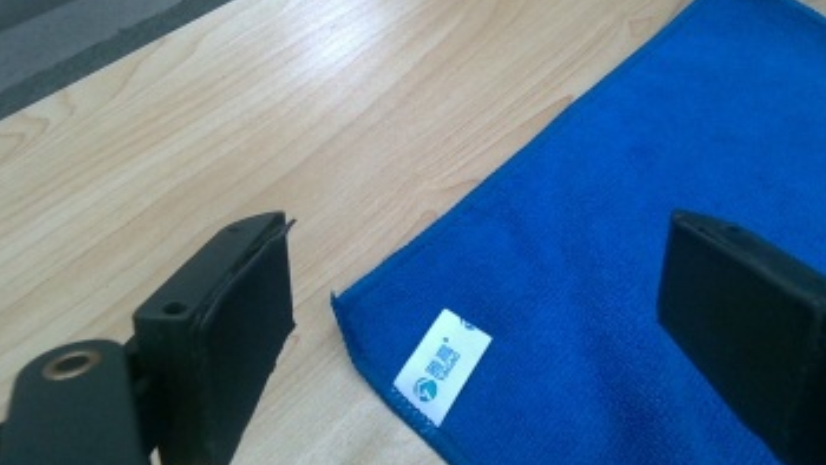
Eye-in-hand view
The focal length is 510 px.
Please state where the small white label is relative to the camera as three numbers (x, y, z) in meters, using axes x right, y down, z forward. (0.006, 0.056, 0.177)
